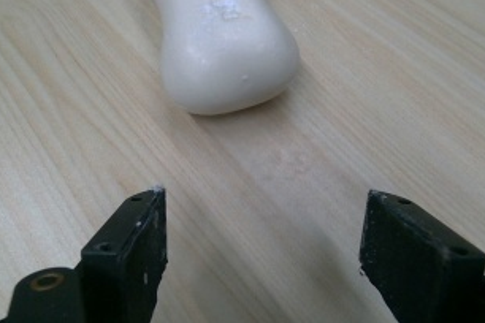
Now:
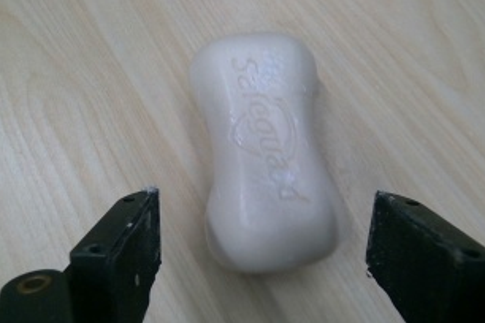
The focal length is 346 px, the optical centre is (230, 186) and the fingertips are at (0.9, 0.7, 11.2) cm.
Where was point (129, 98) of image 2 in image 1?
[81, 7]
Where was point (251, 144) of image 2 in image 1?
out of view
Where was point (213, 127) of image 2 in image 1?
out of view
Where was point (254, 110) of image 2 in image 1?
out of view
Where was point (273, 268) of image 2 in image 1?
[225, 98]
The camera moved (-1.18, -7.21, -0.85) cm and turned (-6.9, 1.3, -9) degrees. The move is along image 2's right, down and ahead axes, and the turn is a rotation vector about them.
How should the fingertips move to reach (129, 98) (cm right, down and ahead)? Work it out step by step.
Same point in image 1: (81, 7)
Lens distortion: small
Corrected for the turn = (81, 7) rotated by (6.9, -1.3, 9) degrees = (95, -76)
Parallax in y = -76 - 98 = -174 px
Pixels from centre = -76 - 186 = -262 px
Depth = (focal length × move down - pixels from centre × move ahead) / parallax = (346 × (-7.21) - (-262) × (-0.85)) / (-174) = (-2494.66 - 222.7) / (-174) = -2717.36 / (-174) = 15.6 cm
Right of the camera = (x - centre x) × depth / focal length = (129 - 230) × 15.6 / 346 = -4.6 cm
Down from the camera = (y - centre y) × depth / focal length = (98 - 186) × 15.6 / 346 = -4.0 cm
From the fingertips = (right, down, depth) - fingertips = (-4.6, -4.0, 15.6) - (0.9, 0.7, 11.2) = (-5.5, -4.7, 4.4) cm
Between the fingers? no
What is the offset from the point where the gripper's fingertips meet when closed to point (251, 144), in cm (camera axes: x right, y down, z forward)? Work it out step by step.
Same point in image 1: out of view, so can't triangulate
Depth ≈ 11.9 cm
Right of the camera = (x - centre x) × depth / focal length = (251 - 230) × 11.9 / 346 = 0.7 cm
Down from the camera = (y - centre y) × depth / focal length = (144 - 186) × 11.9 / 346 = -1.4 cm
From the fingertips = (right, down, depth) - fingertips = (0.7, -1.4, 11.9) - (0.9, 0.7, 11.2) = (-0.2, -2.1, 0.7) cm
Between the fingers? maybe
